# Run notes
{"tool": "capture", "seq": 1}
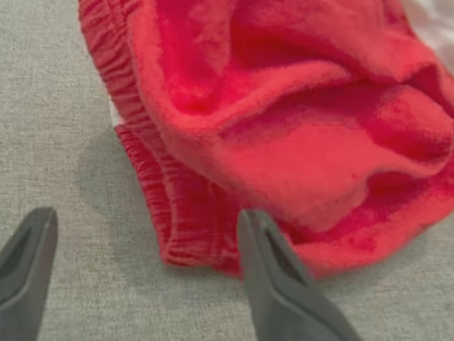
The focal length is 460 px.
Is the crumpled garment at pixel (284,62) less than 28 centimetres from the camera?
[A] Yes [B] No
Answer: [A]
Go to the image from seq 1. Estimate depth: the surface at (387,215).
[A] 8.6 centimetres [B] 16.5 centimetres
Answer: [B]
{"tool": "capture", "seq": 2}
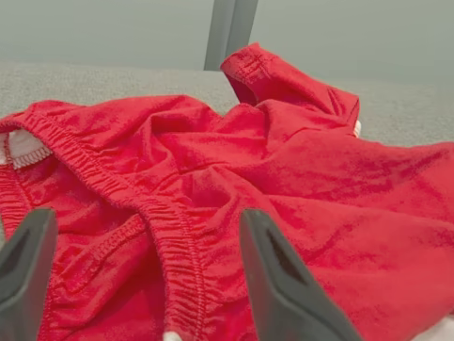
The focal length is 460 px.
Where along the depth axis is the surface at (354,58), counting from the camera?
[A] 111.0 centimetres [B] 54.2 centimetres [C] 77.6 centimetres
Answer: [C]
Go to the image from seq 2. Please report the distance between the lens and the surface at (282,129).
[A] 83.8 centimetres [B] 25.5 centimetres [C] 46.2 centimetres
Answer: [B]
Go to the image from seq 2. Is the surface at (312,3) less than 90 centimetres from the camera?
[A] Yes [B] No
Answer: [A]
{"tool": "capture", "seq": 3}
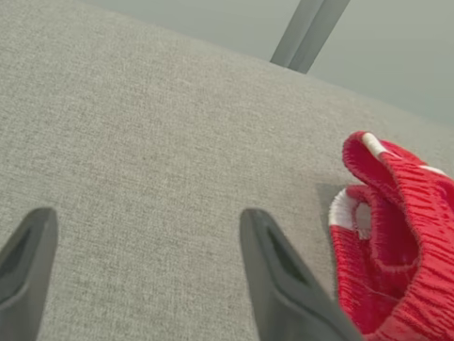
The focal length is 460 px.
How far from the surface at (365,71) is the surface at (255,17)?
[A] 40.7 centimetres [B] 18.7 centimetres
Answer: [B]
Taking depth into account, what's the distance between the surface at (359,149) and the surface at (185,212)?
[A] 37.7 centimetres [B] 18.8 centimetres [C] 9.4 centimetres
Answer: [C]
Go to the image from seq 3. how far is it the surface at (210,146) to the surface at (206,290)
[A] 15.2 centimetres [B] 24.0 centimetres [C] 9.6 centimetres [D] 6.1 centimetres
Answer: [C]
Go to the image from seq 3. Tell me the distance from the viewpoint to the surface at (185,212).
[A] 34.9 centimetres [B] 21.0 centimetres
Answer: [B]
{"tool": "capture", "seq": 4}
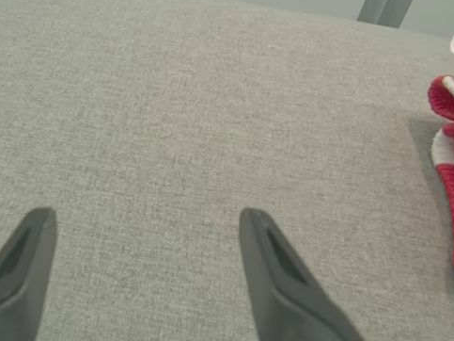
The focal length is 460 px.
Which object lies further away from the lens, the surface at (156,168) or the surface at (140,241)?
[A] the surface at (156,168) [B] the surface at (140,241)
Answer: [A]
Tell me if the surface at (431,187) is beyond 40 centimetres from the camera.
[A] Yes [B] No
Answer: [B]
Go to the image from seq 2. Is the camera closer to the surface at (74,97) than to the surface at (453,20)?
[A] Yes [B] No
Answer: [A]
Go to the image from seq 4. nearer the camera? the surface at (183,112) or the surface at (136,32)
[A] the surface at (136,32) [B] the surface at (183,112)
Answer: [B]
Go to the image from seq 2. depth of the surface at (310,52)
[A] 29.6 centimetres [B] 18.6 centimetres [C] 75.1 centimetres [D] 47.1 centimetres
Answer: [C]
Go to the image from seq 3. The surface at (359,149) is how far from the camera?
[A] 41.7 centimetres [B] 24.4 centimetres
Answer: [B]
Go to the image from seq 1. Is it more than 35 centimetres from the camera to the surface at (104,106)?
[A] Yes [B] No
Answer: [B]
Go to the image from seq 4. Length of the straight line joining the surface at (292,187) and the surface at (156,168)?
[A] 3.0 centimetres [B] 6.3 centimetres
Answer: [B]
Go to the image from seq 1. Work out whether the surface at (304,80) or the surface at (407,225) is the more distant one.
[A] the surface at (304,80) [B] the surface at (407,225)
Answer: [B]
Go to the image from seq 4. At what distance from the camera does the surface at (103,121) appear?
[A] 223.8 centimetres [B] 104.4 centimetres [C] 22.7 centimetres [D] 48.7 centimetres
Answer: [C]
